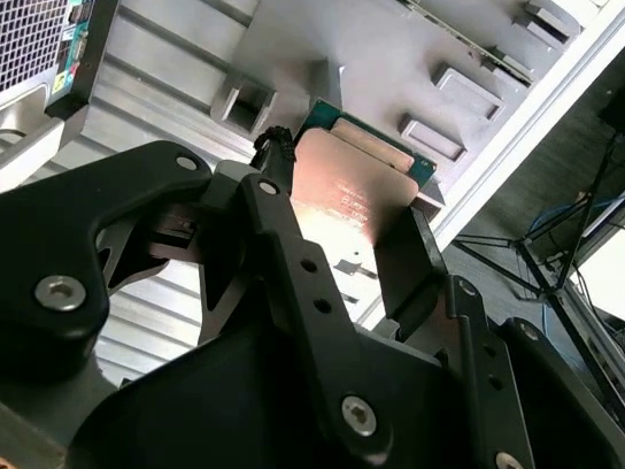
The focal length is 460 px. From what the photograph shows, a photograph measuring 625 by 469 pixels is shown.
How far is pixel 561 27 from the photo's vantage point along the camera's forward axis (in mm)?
309

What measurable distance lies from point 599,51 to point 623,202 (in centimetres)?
95.3

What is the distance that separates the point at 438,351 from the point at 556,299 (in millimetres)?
1170

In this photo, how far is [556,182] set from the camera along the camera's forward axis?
1.34 m

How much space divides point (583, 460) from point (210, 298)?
0.09 meters

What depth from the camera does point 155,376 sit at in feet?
0.21

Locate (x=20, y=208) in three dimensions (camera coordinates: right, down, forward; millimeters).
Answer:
(-48, -4, 74)

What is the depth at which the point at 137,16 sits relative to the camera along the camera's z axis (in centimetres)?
33.7

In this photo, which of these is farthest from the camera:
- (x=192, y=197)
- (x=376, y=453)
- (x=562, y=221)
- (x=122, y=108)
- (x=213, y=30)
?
(x=562, y=221)

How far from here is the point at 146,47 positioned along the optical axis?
0.35 metres

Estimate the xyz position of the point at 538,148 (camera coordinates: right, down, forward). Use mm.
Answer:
(641, -243, 1281)

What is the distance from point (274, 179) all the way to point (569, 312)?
1.21 meters

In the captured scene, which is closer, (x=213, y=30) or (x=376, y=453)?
(x=376, y=453)

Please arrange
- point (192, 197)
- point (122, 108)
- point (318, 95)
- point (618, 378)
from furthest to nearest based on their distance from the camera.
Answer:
point (618, 378), point (122, 108), point (318, 95), point (192, 197)

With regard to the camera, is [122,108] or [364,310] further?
[364,310]

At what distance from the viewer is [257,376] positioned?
0.236 ft

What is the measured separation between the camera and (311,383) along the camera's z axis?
0.07 meters

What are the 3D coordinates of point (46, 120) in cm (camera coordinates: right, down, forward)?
(-19.1, -8.2, 32.0)

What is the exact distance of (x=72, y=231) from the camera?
7.5 centimetres

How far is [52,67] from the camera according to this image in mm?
299

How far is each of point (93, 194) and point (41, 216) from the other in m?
0.01

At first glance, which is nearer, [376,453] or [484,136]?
[376,453]

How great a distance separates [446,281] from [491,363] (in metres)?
0.03
